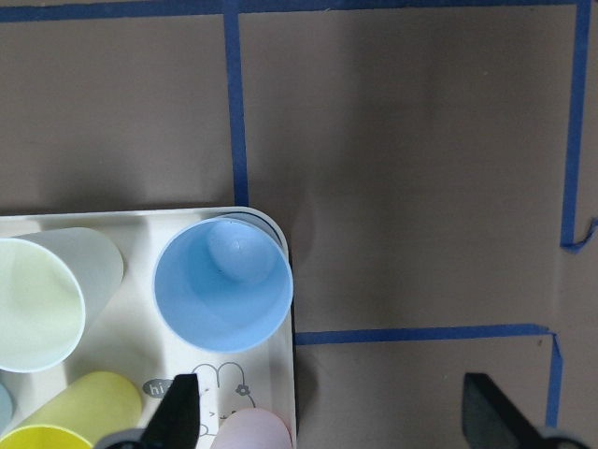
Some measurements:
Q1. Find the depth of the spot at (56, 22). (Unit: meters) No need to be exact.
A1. 0.29 meters or so.

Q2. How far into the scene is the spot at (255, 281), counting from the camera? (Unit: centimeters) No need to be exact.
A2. 32 centimeters, roughly.

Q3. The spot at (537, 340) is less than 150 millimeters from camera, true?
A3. no

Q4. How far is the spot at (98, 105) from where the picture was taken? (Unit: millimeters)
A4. About 299 millimeters from the camera.

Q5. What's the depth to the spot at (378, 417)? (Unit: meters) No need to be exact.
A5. It's 0.35 meters away.

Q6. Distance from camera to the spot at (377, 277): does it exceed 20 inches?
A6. no

